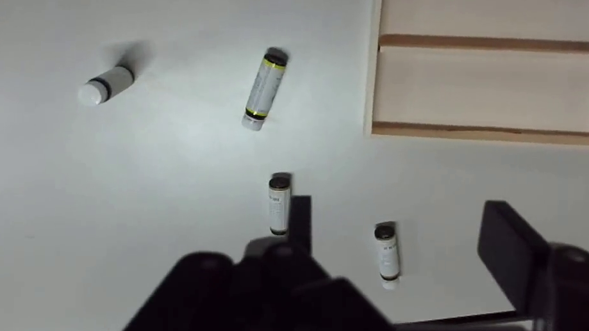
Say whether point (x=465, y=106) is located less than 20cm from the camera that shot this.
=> No
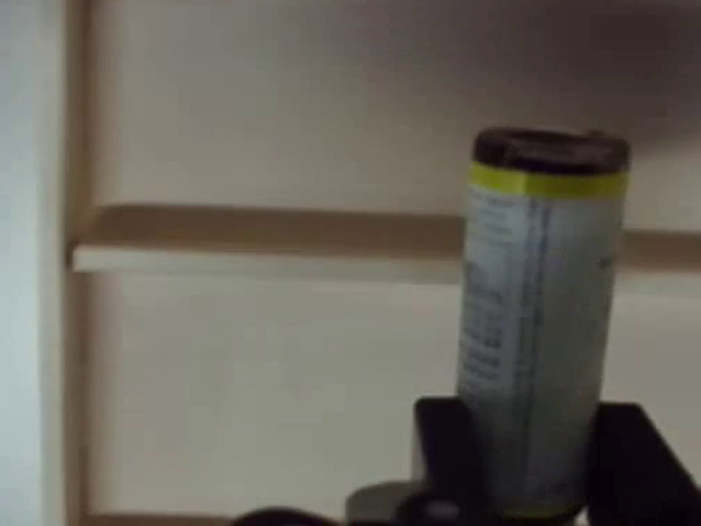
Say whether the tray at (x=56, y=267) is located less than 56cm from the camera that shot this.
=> Yes
